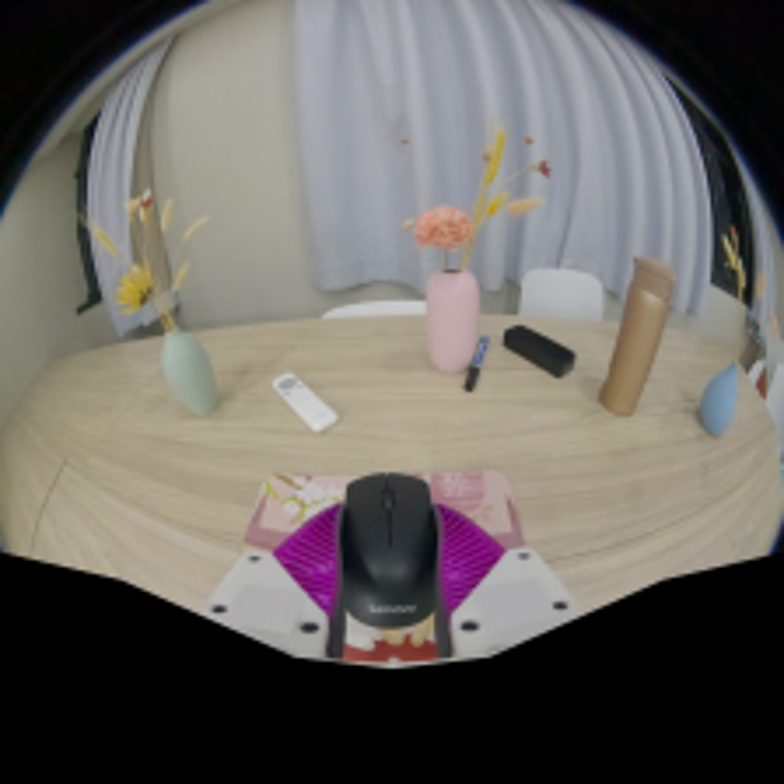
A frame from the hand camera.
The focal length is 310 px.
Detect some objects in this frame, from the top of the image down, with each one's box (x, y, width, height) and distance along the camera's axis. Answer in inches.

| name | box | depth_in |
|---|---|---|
| yellow flower | [508, 196, 34, 21] | 10.8 |
| pink flower | [413, 206, 59, 42] | 11.2 |
| brown bottle | [598, 259, 78, 157] | 9.8 |
| pink vase | [427, 270, 53, 104] | 14.3 |
| white chair | [518, 270, 88, 52] | 34.2 |
| white chair | [322, 301, 105, 17] | 27.0 |
| black case | [504, 326, 74, 52] | 16.6 |
| blue vase | [161, 329, 59, 87] | 13.3 |
| white remote control | [273, 374, 67, 60] | 16.6 |
| pink mouse pad | [245, 469, 280, 81] | 10.7 |

